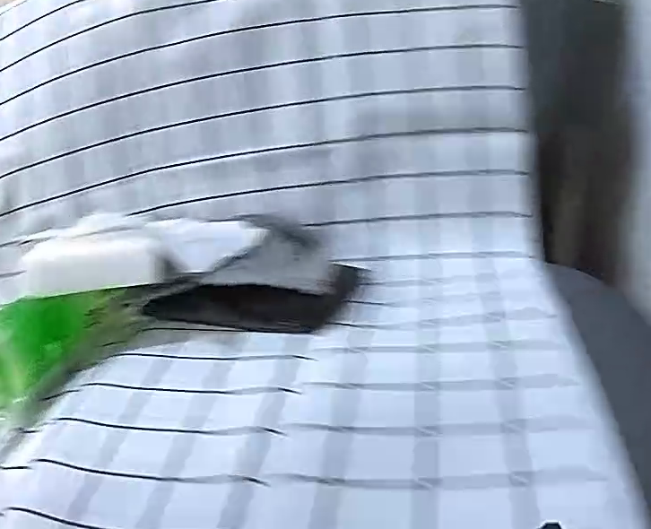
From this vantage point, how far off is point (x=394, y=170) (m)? About 0.487 m.
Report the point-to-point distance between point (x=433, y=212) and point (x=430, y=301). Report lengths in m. It's about 0.107 m.
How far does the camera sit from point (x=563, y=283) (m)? 0.412 m from the camera.
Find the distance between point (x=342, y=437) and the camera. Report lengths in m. Roughly 0.285 m from the viewpoint.
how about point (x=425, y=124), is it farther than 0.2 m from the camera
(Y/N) Y
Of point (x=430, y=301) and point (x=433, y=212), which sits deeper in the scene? Point (x=433, y=212) is more distant.
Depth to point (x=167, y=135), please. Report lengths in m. Around 0.497 m.
